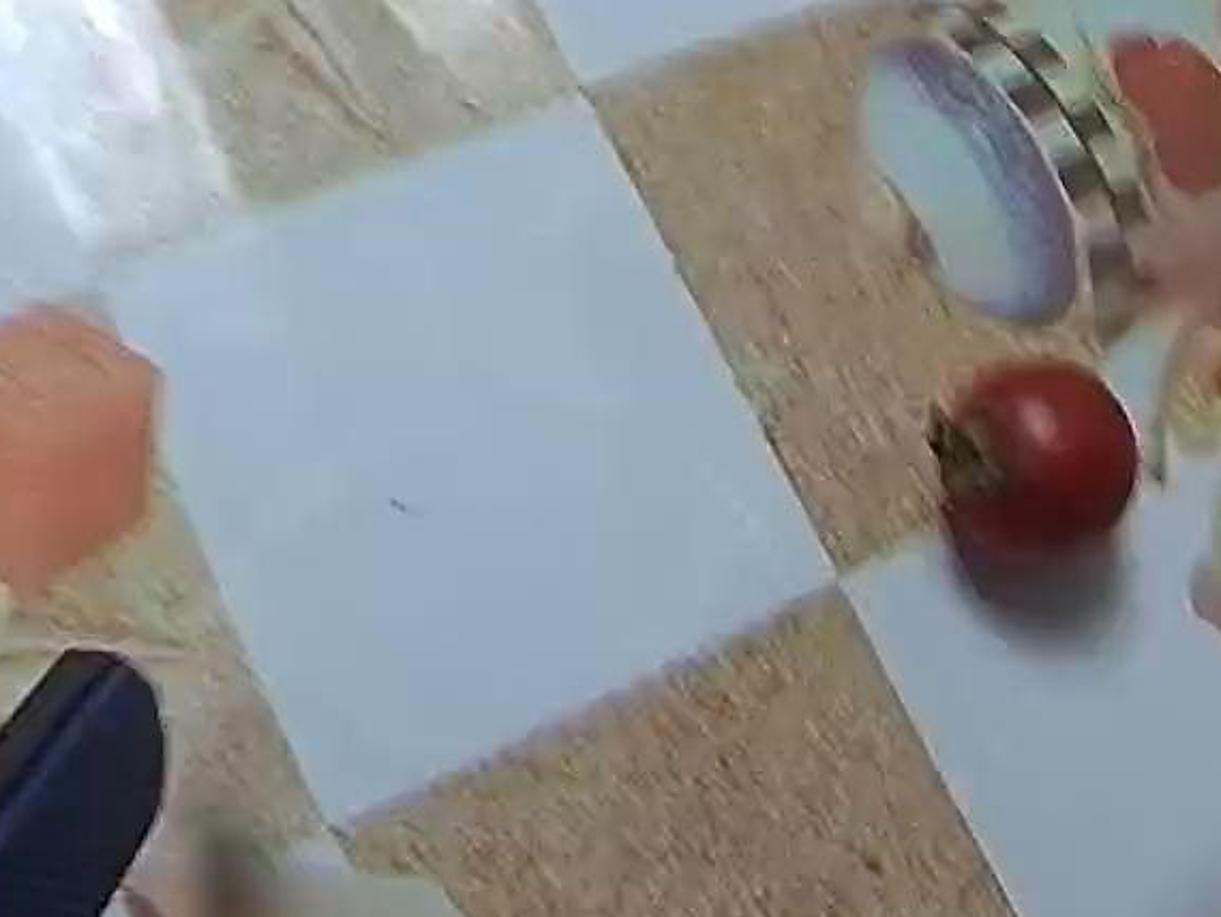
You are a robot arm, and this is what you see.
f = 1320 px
1. Depth reading at the small red tomato at (1037,457)? Answer in a sentence.
Looking through the camera, the small red tomato at (1037,457) is about 13.5 cm away.
2. How much is the width of the small red tomato at (1037,457)? Answer in a sentence.
A gripper closing on the small red tomato at (1037,457) needs an opening of about 2.2 cm.
